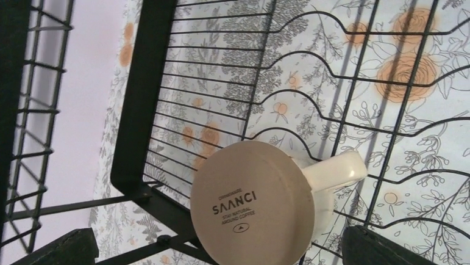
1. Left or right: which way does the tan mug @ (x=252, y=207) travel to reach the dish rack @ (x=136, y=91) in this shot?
left
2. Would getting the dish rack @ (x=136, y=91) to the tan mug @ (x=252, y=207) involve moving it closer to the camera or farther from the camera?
closer
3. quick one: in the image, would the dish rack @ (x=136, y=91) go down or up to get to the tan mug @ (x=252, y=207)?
down
